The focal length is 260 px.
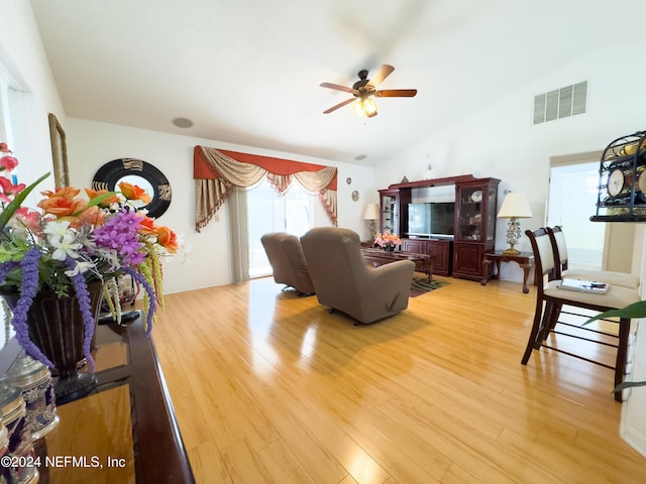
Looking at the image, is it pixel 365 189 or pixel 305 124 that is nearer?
pixel 305 124

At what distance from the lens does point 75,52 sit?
2367 millimetres

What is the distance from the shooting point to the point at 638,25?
2.88 meters

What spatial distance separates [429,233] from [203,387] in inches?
176

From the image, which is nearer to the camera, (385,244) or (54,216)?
(54,216)

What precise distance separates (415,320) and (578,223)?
548 cm

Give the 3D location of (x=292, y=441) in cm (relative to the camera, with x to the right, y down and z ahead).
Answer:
(-16, 101, 133)

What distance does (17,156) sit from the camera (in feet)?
5.24

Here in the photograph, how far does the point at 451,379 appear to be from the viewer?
1785mm

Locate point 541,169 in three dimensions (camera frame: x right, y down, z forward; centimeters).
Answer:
(324, -107, 389)

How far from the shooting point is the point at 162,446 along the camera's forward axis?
0.54m

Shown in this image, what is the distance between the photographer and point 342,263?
91.8 inches

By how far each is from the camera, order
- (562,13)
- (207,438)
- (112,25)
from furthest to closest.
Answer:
(562,13)
(112,25)
(207,438)

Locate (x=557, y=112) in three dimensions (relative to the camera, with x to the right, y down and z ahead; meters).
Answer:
(3.30, -1.82, 3.69)

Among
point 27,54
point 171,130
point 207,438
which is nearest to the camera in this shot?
point 207,438

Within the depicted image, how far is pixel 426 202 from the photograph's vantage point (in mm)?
5188

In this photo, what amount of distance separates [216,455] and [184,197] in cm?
355

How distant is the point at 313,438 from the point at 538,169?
4.65m

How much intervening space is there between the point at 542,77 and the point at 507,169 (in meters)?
1.30

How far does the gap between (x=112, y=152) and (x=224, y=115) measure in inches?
60.0

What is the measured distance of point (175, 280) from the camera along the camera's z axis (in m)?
3.93

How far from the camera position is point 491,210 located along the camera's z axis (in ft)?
13.9

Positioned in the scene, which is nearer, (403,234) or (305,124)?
(305,124)
